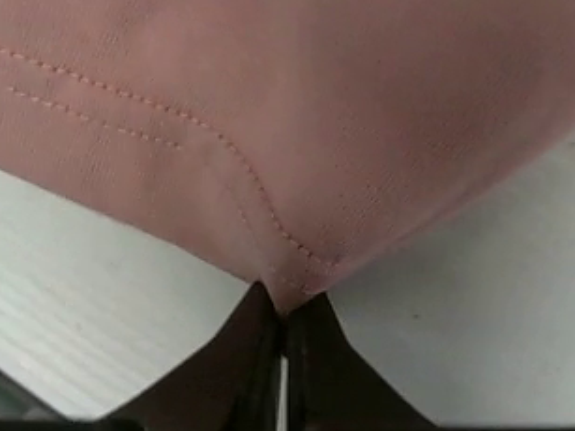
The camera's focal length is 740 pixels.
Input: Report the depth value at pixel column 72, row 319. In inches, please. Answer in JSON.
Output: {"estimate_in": 6.8}
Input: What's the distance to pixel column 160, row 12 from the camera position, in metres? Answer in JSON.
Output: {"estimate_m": 0.126}
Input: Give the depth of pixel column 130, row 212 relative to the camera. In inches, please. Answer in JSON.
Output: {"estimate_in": 5.7}
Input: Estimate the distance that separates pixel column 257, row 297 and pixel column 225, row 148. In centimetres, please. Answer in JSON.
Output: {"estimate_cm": 2.7}
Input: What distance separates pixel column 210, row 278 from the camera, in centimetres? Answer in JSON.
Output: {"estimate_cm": 15.4}
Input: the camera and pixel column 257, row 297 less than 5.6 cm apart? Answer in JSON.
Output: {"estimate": false}
